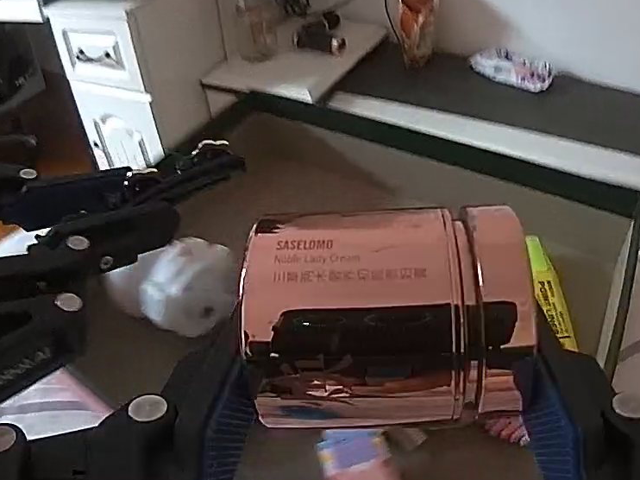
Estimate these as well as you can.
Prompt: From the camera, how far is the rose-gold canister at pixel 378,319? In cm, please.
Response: ~8.8 cm

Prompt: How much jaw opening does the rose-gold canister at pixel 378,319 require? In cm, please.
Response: ~5.2 cm

